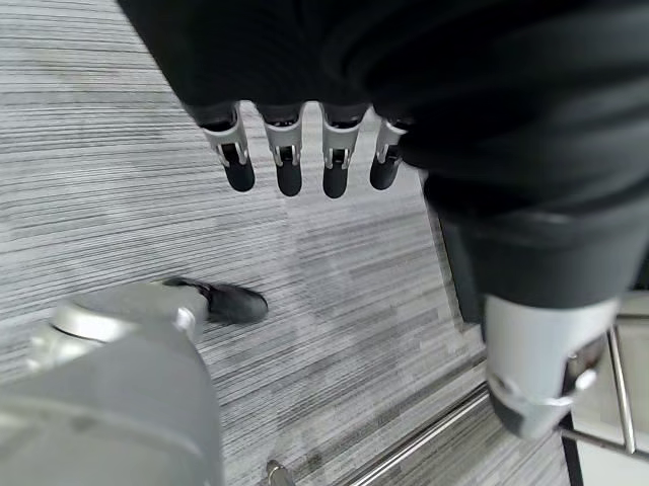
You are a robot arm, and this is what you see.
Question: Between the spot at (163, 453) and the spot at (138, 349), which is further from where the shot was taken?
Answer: spot at (138, 349)

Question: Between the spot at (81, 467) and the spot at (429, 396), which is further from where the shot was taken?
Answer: spot at (429, 396)

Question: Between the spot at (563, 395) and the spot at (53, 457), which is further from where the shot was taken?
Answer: spot at (53, 457)

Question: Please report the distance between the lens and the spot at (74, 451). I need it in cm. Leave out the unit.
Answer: 14.1

